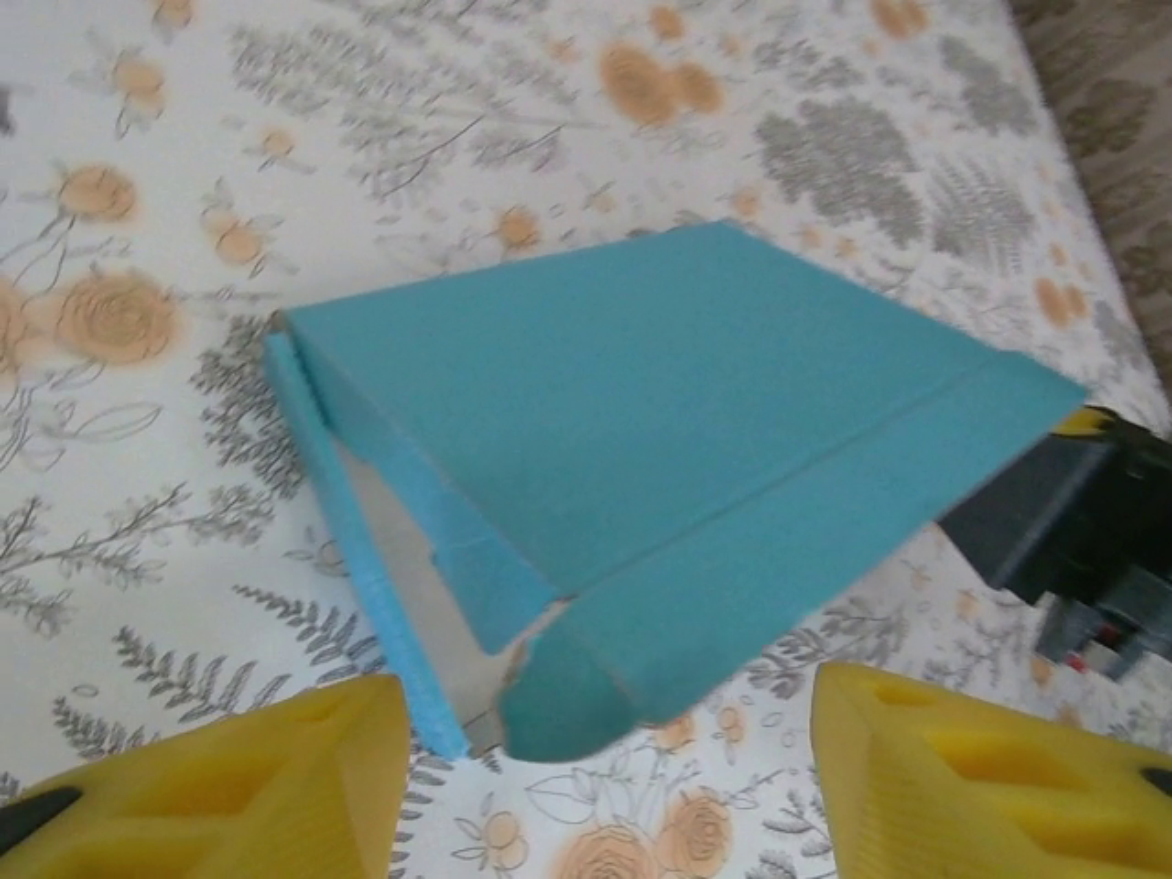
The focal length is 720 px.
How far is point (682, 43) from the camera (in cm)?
37.4
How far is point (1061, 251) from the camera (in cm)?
55.3
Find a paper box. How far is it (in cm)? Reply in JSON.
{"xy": [599, 466], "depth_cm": 15.9}
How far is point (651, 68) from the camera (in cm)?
35.5
